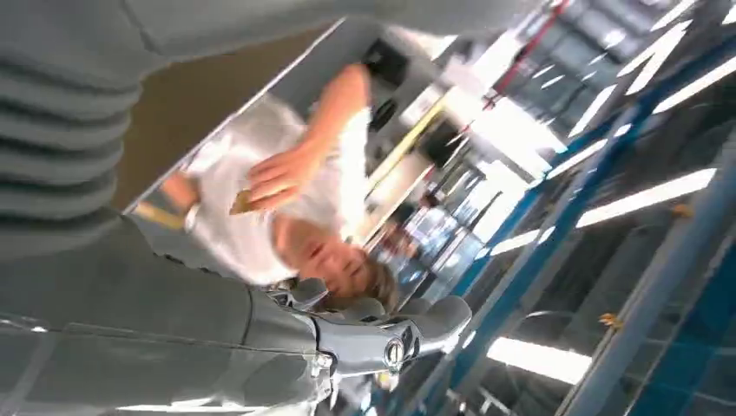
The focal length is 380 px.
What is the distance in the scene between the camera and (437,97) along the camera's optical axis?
287.0 centimetres

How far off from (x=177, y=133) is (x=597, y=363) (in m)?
2.456

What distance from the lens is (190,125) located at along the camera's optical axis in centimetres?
32.4

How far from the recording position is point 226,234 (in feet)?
3.052

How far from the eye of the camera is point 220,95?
0.336 meters

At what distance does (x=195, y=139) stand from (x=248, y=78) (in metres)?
0.076

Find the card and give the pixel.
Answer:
(242, 204)

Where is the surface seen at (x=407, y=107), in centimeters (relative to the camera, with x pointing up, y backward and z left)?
(79.4, -287.5, -29.7)

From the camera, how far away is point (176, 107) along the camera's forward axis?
338 millimetres

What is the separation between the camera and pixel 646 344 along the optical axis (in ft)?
6.911

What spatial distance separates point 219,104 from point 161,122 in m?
0.055

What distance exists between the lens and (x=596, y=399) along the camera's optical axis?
2029 mm

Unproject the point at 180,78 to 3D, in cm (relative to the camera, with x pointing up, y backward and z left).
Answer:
(12.6, -35.5, 18.0)

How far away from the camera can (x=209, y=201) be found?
0.917m

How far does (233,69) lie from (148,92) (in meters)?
0.085
